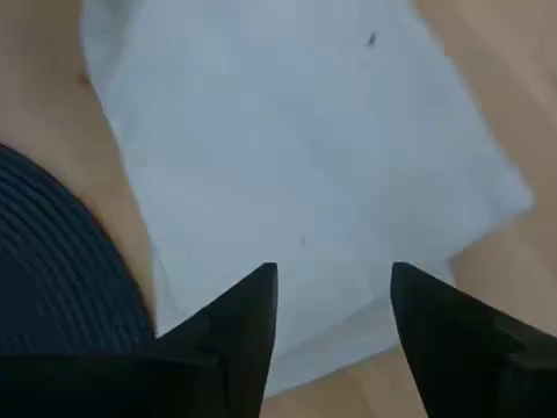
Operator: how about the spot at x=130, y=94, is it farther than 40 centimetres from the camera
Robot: no
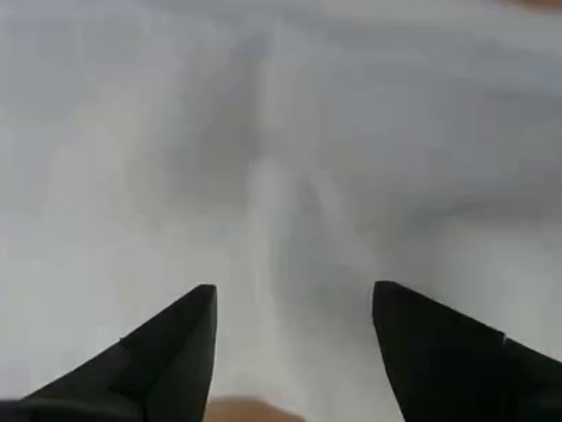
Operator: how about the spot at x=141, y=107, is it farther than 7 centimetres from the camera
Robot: yes
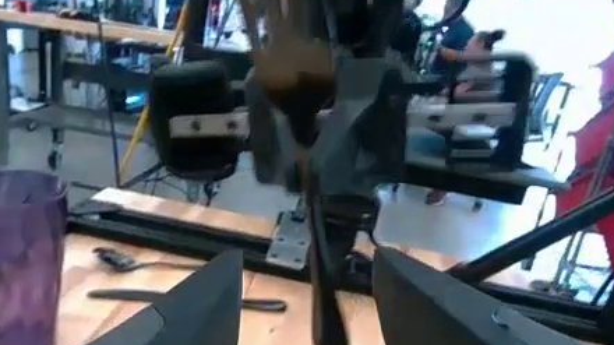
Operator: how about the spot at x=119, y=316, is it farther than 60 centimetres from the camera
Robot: no
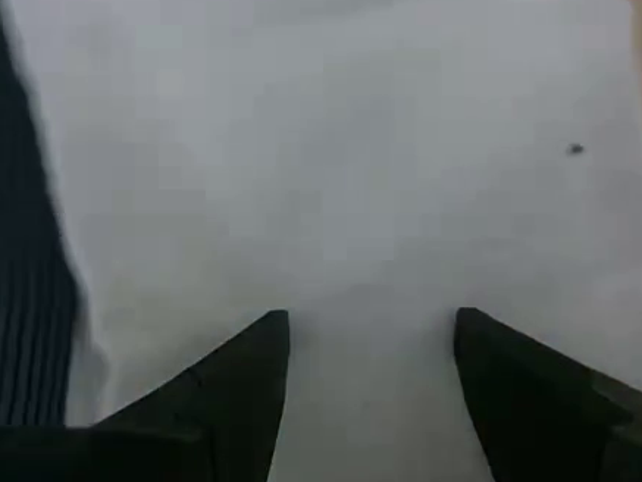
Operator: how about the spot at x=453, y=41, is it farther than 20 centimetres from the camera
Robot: no
